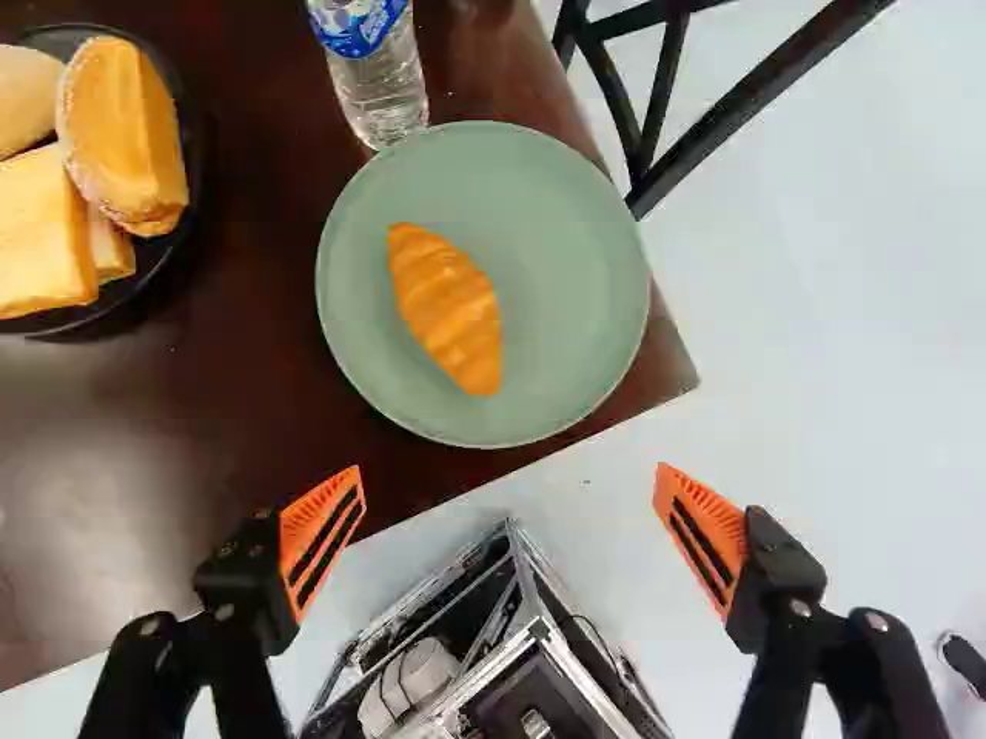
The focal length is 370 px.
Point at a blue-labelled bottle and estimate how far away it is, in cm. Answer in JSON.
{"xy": [381, 83], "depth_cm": 23.6}
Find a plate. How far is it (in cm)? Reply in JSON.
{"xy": [578, 345], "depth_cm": 29.3}
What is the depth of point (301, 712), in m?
0.97
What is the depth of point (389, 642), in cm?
87.6
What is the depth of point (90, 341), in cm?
27.4
